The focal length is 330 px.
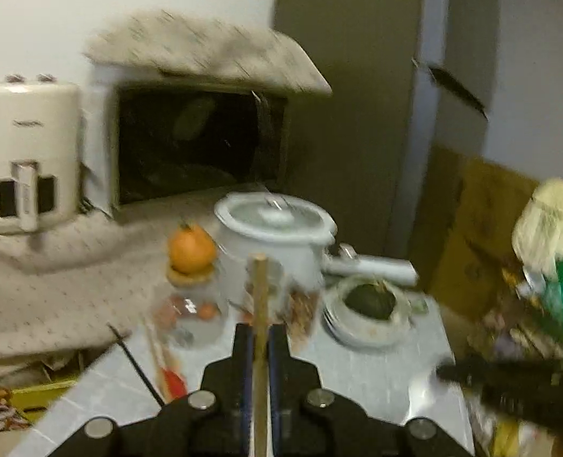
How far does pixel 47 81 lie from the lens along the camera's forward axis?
463mm

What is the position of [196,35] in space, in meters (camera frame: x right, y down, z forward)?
(-0.154, -0.369, 0.537)

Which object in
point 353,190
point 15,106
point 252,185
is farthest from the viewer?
point 353,190

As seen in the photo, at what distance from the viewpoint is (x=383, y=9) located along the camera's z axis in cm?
71.8

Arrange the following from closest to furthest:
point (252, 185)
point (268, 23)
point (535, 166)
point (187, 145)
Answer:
point (187, 145) < point (252, 185) < point (268, 23) < point (535, 166)

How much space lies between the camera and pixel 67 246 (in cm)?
54.7

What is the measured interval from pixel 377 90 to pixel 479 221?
0.622 metres

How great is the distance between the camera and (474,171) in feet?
3.446

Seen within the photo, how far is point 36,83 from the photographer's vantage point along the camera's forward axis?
0.434 meters

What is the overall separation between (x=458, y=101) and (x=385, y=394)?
0.819 m

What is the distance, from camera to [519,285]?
1.729ft

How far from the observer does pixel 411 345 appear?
587 millimetres

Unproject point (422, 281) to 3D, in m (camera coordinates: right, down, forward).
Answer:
(0.522, 0.189, 1.131)

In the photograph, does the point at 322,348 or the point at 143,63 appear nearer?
the point at 143,63

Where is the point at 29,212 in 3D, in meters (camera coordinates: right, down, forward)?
(-0.423, -0.035, 0.441)

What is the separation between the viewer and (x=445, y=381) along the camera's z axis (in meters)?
0.221

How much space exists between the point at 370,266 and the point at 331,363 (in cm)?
22.5

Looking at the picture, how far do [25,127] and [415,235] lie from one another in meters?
0.949

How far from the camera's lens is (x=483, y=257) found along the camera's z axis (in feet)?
3.485

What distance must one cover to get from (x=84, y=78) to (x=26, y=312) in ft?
1.924

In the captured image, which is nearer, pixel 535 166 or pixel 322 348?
pixel 322 348

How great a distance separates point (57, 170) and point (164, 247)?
1.005 feet

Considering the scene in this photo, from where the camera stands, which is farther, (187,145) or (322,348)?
(187,145)
